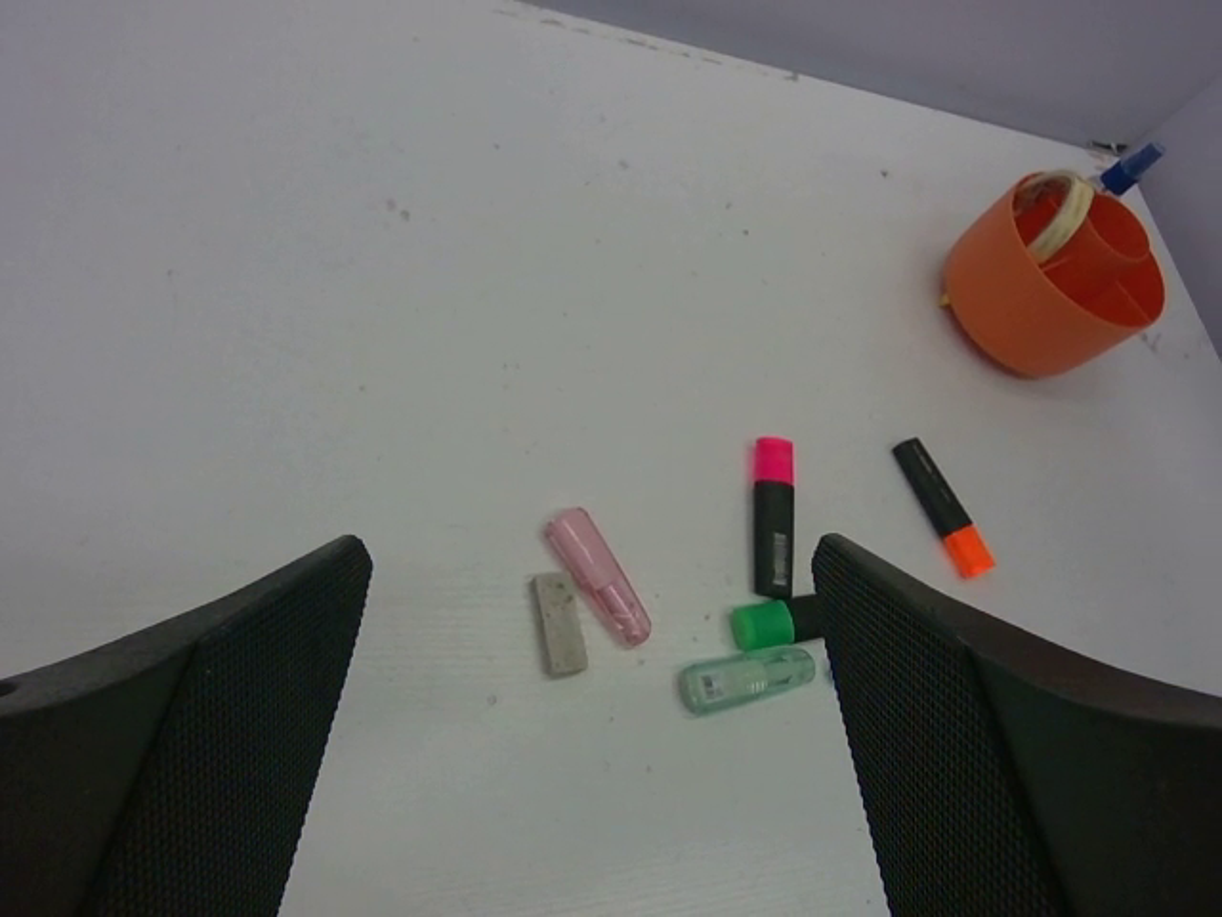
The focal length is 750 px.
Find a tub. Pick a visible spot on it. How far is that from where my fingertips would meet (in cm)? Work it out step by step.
Where the fingertips would meet: at (581, 587), depth ≈ 14.8 cm
Tub: at (1022, 306), depth ≈ 55.6 cm
Forward = object depth - fingertip depth = 55.6 - 14.8 = 40.8 cm
Right of the fingertips ≈ 30.9 cm
Down from the fingertips ≈ -14.3 cm
Total distance = sqrt(forward^2 + right^2 + down^2) = sqrt(40.8^2 + 30.9^2 + (-14.3)^2) = 53.1 cm
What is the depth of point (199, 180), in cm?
44.5
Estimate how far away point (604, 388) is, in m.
0.481
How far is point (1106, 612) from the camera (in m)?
0.550
